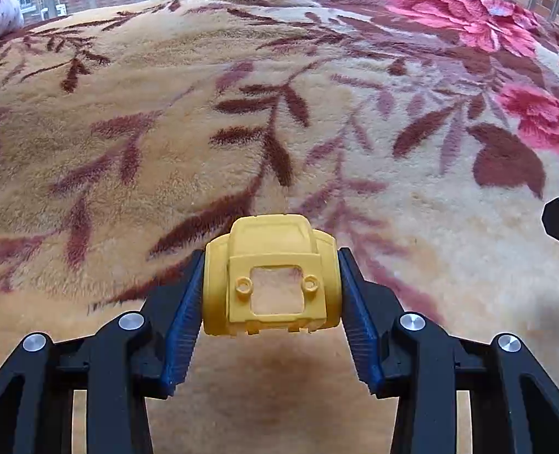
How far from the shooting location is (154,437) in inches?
4.02

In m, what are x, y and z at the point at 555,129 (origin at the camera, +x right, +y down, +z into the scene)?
(0.327, -0.099, 0.287)

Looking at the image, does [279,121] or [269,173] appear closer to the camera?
[269,173]

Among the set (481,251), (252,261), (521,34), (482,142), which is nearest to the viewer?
(252,261)

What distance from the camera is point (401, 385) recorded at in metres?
0.070

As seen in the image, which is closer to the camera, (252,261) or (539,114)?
(252,261)

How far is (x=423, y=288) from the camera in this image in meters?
0.164

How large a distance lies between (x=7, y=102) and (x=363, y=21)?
0.445 meters

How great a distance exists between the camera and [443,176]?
0.230 meters

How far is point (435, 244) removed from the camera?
0.626 feet

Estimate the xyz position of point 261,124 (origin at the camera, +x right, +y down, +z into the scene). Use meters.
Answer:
(-0.013, -0.072, 0.233)

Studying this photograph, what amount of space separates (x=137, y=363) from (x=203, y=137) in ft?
0.578

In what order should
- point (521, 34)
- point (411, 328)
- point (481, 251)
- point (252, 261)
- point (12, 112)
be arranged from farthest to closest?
point (521, 34), point (12, 112), point (481, 251), point (252, 261), point (411, 328)

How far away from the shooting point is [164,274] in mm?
163

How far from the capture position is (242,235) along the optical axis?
0.106 metres

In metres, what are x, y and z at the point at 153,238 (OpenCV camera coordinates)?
(-0.068, 0.008, 0.176)

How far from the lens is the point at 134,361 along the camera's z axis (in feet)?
0.233

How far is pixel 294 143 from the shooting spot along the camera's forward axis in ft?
0.750

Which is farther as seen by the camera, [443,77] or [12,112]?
[443,77]

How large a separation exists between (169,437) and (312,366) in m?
0.063

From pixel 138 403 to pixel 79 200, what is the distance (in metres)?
0.162

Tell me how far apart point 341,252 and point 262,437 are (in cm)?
7.5

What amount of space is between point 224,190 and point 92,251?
8.6 centimetres
